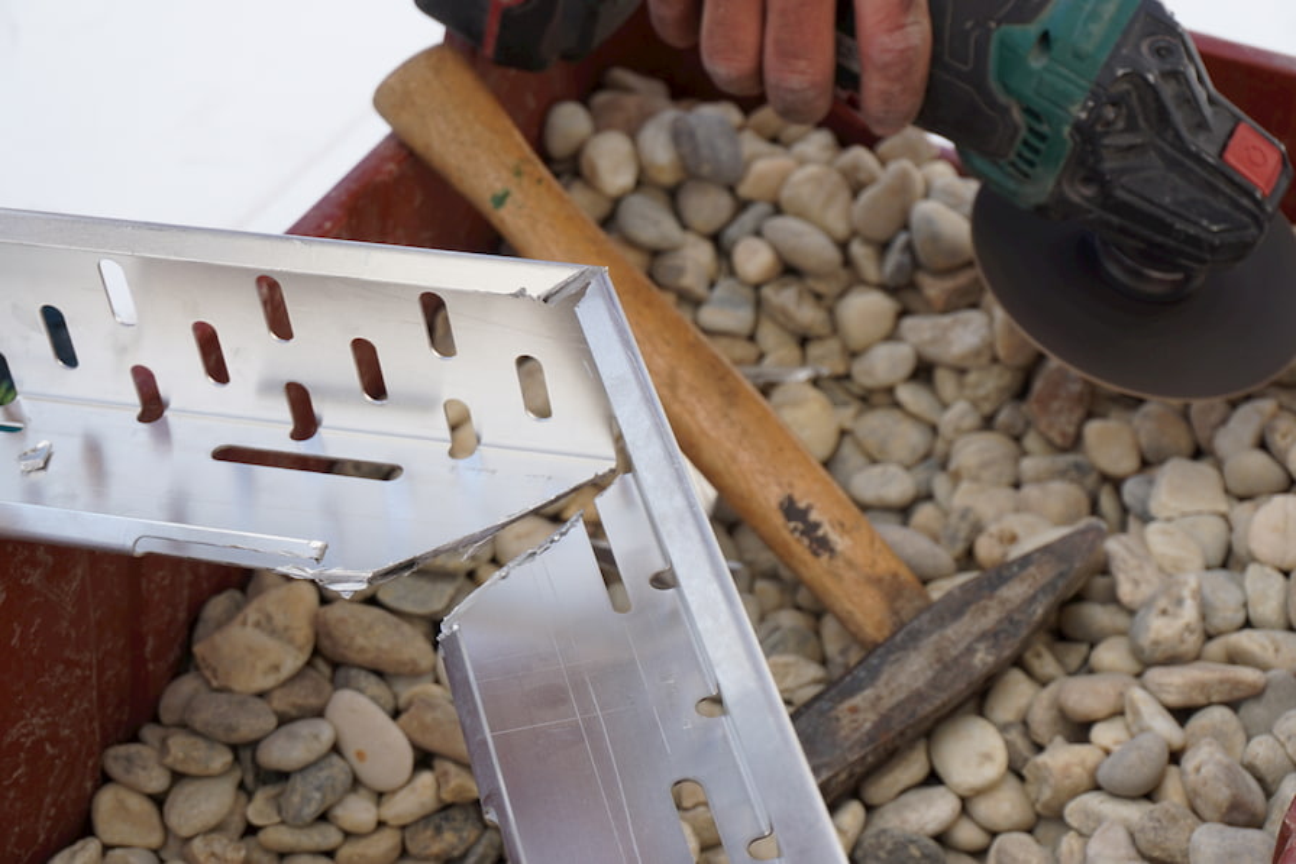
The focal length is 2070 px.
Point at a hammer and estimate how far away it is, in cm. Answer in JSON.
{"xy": [752, 452], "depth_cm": 71.4}
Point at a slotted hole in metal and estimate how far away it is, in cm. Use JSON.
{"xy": [309, 462], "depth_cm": 69.4}
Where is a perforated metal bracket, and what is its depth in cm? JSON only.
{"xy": [627, 670], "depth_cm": 55.0}
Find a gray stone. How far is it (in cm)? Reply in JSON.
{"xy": [261, 640], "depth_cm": 68.3}
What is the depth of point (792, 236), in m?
0.82
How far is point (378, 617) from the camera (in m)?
0.69
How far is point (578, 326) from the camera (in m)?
0.58
